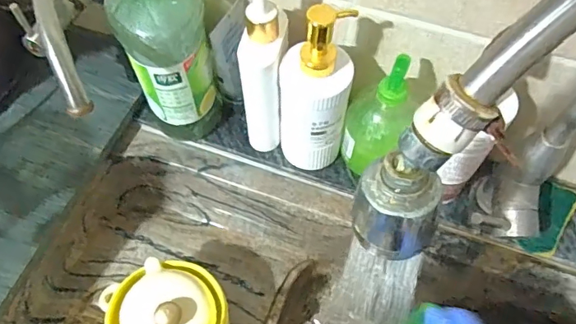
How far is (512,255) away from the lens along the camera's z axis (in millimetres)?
541

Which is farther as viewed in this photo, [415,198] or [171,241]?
[171,241]

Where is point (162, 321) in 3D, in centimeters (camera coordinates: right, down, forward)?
(-13.2, 16.8, 49.6)

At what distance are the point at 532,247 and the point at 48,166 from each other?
573 mm

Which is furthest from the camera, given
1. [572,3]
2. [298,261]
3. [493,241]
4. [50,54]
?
[298,261]

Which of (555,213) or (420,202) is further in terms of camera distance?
(555,213)

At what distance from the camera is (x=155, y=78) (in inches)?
19.89

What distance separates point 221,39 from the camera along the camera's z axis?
0.522m

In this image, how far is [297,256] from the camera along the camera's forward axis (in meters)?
0.640

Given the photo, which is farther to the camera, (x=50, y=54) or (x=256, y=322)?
(x=256, y=322)

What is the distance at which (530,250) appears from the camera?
537 mm

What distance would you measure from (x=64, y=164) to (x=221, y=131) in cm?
19.4

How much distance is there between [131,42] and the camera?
47.5 cm

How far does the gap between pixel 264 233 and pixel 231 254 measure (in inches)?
2.05

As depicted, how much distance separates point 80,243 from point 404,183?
48.8cm

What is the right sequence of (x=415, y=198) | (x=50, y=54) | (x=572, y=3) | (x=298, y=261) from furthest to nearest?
(x=298, y=261) → (x=50, y=54) → (x=415, y=198) → (x=572, y=3)

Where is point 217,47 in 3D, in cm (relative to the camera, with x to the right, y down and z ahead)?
(-7.6, -12.3, 52.1)

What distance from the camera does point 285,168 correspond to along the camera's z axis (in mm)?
595

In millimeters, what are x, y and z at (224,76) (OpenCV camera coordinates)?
(-74, -98, 561)

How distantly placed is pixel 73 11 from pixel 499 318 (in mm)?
680

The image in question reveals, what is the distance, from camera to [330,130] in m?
0.523

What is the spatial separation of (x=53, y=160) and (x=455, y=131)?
505 mm

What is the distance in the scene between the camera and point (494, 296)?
57.8 centimetres
